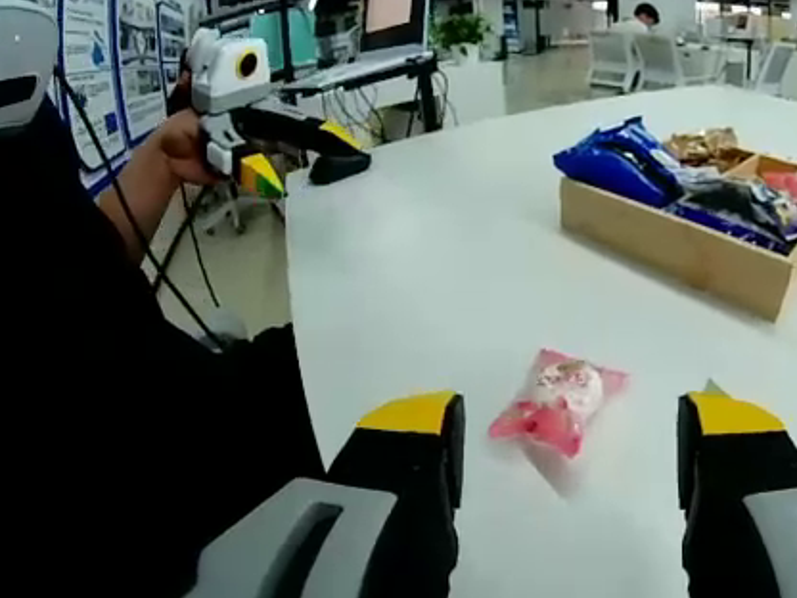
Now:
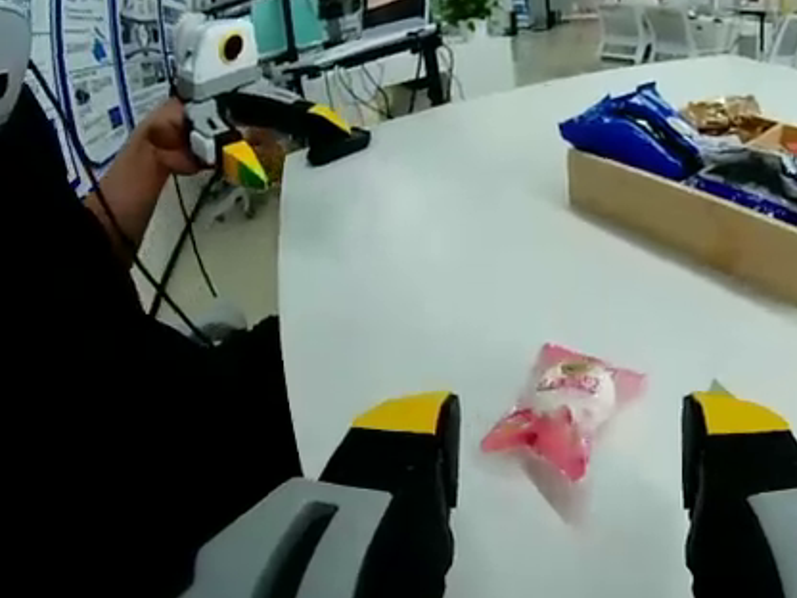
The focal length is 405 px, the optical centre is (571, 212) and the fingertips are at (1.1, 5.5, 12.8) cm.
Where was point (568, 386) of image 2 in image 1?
[562, 381]
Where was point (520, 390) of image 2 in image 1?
[519, 387]
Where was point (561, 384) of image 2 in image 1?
[557, 380]
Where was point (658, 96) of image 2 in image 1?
[643, 130]
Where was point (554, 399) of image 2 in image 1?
[551, 392]
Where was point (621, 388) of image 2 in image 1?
[607, 385]
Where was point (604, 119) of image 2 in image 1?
[594, 151]
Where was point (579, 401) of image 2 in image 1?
[572, 392]
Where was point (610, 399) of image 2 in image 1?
[598, 393]
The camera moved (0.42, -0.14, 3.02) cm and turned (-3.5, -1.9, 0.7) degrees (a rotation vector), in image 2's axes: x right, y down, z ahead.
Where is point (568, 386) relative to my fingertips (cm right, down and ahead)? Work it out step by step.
Match in image 1: (562, 381)
Lens distortion: small
With the camera's turn undone = (562, 381) rotated by (3.5, 1.9, -0.7) degrees = (577, 353)
Parallax in y = 353 - 386 = -33 px
Pixels from centre = 353 - 212 = 141 px
Depth = (focal length · move down - pixels from centre · move ahead) / parallax = (405 · (-0.14) - 141 · 3.02) / (-33) = (-56.7 - 425.82) / (-33) = -482.52 / (-33) = 14.6 cm
Right of the camera ≈ -0.1 cm
Down from the camera ≈ 6.7 cm
Offset = (right, down, depth) - fingertips = (-0.1, 6.7, 14.6) - (1.1, 5.5, 12.8) = (-1.2, 1.2, 1.8) cm
Would closing now pinch that exact spot? no
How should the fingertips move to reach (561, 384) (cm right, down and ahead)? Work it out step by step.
Match in image 1: (557, 380)
Lens distortion: small
With the camera's turn undone = (557, 380) rotated by (3.5, 1.9, -0.7) degrees = (572, 352)
Parallax in y = 352 - 384 = -32 px
Pixels from centre = 352 - 212 = 140 px
Depth = (focal length · move down - pixels from centre · move ahead) / parallax = (405 · (-0.14) - 140 · 3.02) / (-32) = (-56.7 - 422.8) / (-32) = -479.5 / (-32) = 15.0 cm
Right of the camera ≈ -0.4 cm
Down from the camera ≈ 6.8 cm
Offset = (right, down, depth) - fingertips = (-0.4, 6.8, 15.0) - (1.1, 5.5, 12.8) = (-1.5, 1.3, 2.2) cm
Would closing now pinch that exact spot? no
